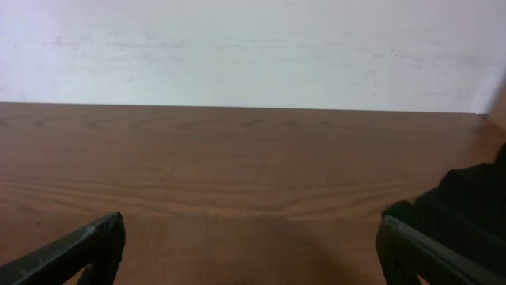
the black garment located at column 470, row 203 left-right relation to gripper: right
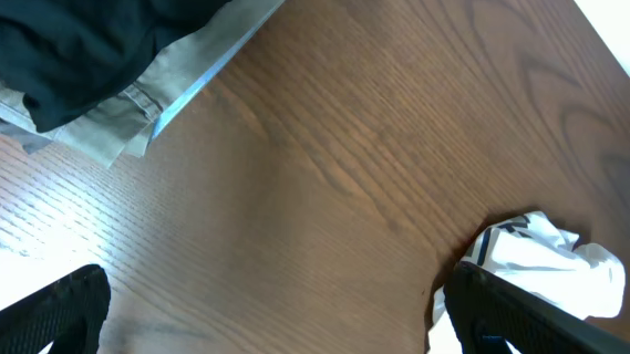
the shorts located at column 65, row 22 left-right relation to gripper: left
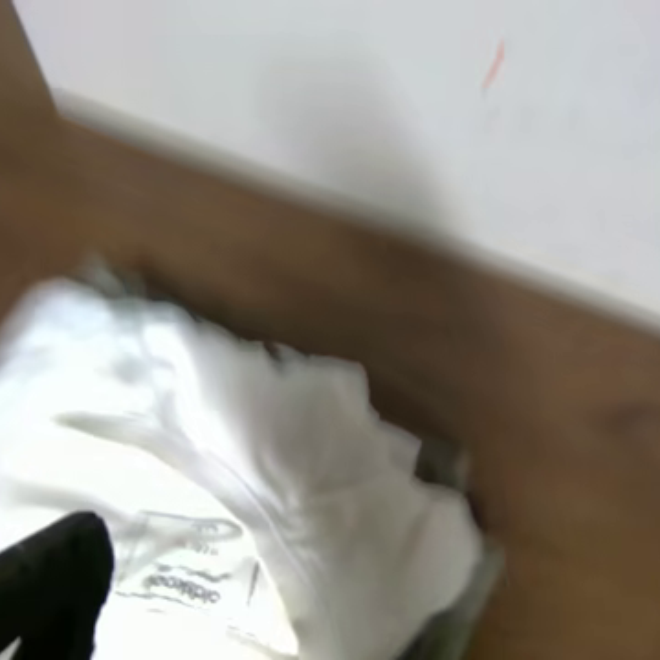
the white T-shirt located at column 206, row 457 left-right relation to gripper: left
